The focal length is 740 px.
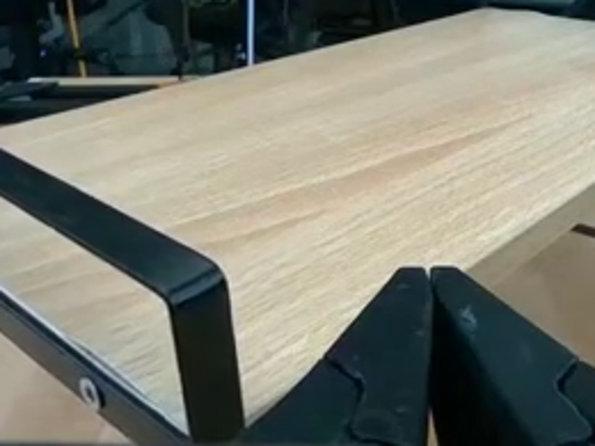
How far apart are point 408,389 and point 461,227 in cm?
13.2

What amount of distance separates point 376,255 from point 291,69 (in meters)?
0.187

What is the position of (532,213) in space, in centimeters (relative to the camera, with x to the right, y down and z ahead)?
(6.5, -0.3, 20.1)

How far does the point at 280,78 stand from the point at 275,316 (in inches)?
7.57

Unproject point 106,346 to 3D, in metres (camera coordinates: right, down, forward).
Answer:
(-0.036, 0.023, 0.147)

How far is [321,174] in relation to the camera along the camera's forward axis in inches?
9.05

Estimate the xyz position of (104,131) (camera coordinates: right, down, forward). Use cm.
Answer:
(-6.9, -3.3, 27.2)

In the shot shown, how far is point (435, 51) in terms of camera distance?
38.5 cm

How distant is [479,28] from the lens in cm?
43.4

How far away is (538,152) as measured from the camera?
24.3 centimetres

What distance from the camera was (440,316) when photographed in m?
0.089

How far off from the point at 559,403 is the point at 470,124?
0.707 ft

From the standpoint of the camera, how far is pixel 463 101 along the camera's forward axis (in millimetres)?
299

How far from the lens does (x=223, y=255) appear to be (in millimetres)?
186

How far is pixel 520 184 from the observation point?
0.721ft

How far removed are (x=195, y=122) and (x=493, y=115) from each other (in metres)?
0.114

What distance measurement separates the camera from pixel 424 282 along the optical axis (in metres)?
0.100

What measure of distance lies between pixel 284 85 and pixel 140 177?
0.113m
